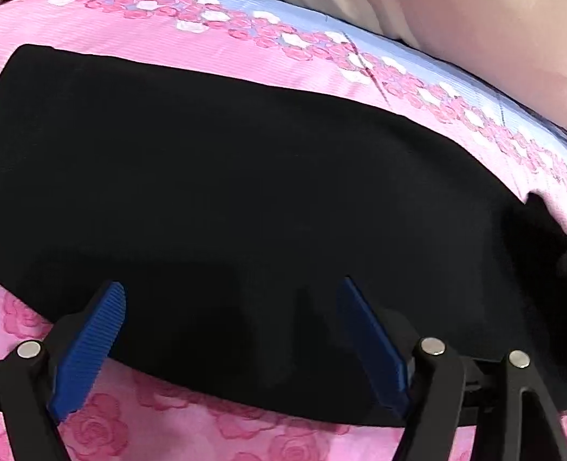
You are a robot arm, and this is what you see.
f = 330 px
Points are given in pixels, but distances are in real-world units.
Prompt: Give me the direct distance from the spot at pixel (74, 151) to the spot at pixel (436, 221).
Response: 23.9 centimeters

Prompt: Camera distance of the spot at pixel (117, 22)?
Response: 28.6 centimeters

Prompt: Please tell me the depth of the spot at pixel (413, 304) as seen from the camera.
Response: 18.3 centimeters

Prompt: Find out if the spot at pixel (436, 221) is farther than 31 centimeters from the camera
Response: no

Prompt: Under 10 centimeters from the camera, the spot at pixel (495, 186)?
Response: no

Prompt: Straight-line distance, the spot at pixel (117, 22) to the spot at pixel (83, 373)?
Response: 37.1 centimeters

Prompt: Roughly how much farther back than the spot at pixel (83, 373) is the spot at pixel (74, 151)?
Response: 8.3 centimeters

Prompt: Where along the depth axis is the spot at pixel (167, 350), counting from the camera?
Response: 12.8 centimeters

